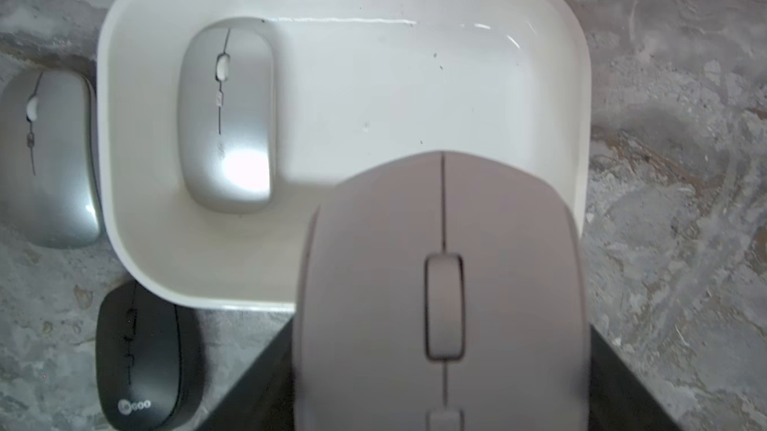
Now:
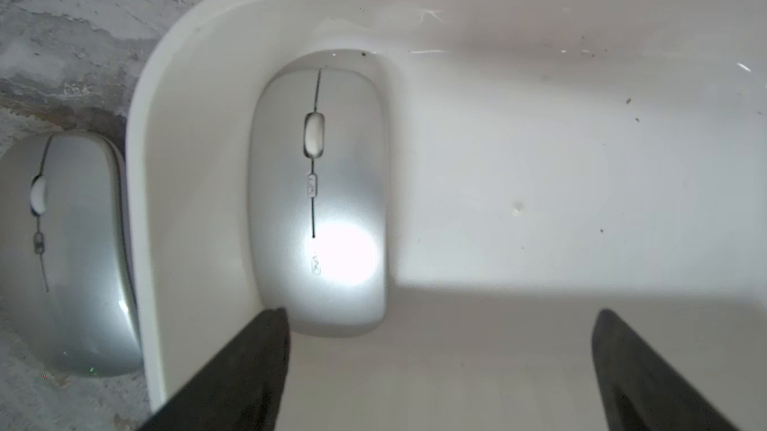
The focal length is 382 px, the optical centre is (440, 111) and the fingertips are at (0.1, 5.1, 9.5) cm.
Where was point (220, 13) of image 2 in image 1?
out of view
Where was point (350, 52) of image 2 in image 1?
[253, 18]
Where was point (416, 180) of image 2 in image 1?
[297, 108]
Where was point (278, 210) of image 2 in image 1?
[198, 120]
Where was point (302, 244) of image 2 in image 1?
[212, 140]
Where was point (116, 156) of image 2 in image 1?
[89, 87]
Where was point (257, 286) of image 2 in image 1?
[182, 170]
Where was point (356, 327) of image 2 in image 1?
[250, 204]
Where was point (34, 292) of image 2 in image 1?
[23, 181]
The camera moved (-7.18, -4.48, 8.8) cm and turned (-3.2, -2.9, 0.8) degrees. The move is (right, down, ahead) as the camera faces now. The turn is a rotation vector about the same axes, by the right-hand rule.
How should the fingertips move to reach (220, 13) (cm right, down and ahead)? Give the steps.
In image 1: out of view, so can't triangulate
Depth ≈ 10.4 cm
Right of the camera ≈ -6.0 cm
Down from the camera ≈ -2.5 cm
Offset = (right, down, depth) − fingertips = (-6.0, -2.5, 10.4) − (0.1, 5.1, 9.5) = (-6.1, -7.6, 0.9) cm
Between the fingers? no
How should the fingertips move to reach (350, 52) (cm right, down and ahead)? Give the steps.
In image 1: (253, 18)
Lens distortion: small
With the camera's turn undone = (253, 18) rotated by (3.2, 2.9, -0.8) degrees = (272, 0)
Shift in x = 272 − 350 = -78 px
Pixels from centre = 272 − 440 = -168 px
Depth = (focal length × move right − pixels from centre × move ahead) ÷ shift = (382 × (-7.18) − (-168) × 8.8) ÷ (-78) = (-2742.76 − (-1478.4)) ÷ (-78) = -1264.36 ÷ (-78) = 16.2 cm
Right of the camera = (x − centre x) × depth ÷ focal length = (350 − 440) × 16.2 ÷ 382 = -3.8 cm
Down from the camera = (y − centre y) × depth ÷ focal length = (52 − 111) × 16.2 ÷ 382 = -2.5 cm
Offset = (right, down, depth) − fingertips = (-3.8, -2.5, 16.2) − (0.1, 5.1, 9.5) = (-3.9, -7.6, 6.7) cm
Between the fingers? no
